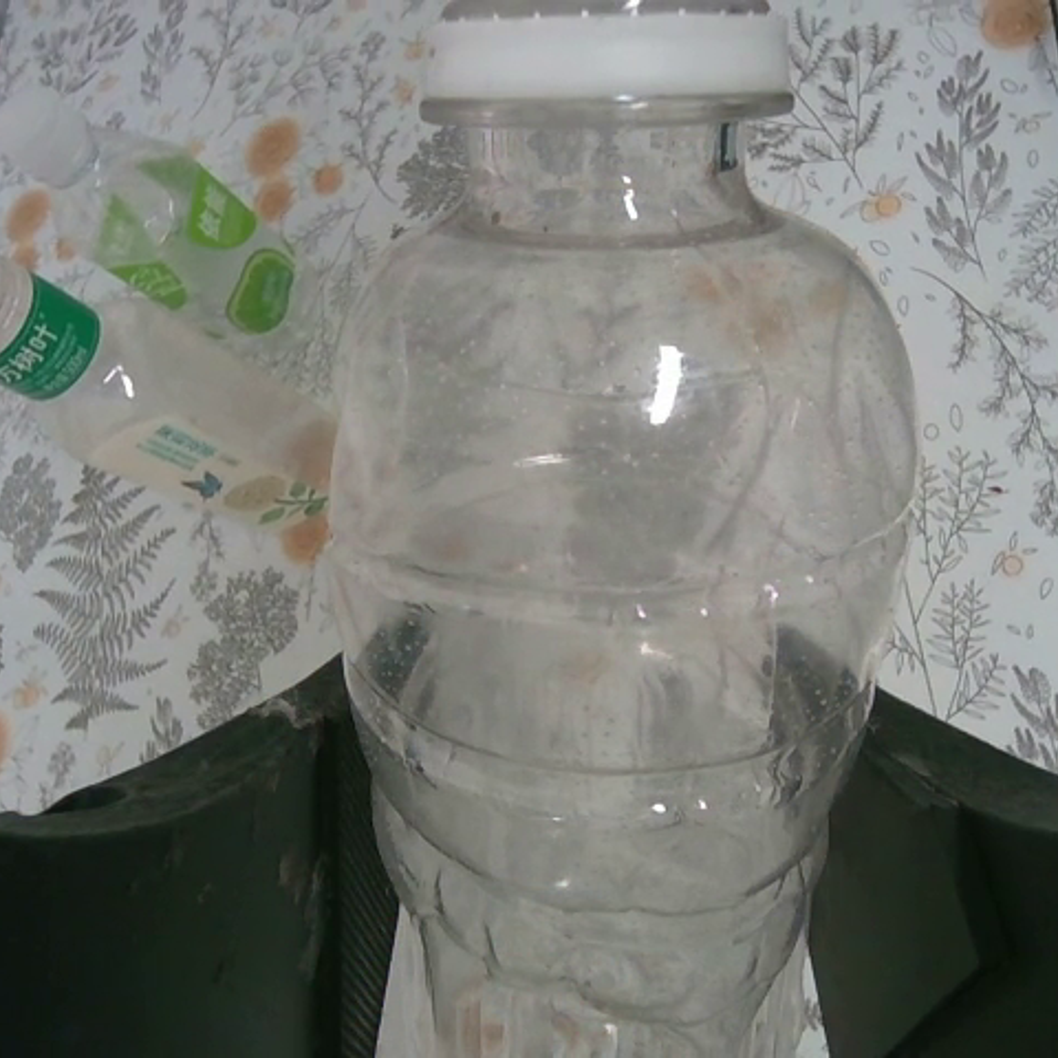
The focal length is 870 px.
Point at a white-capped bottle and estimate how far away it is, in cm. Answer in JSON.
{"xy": [139, 208], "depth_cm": 38.2}
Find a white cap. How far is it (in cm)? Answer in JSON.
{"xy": [40, 131], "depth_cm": 34.6}
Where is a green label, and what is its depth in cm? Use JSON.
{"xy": [51, 351], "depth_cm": 29.7}
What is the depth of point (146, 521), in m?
0.48
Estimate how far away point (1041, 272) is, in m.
0.36
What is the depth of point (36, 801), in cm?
45.4
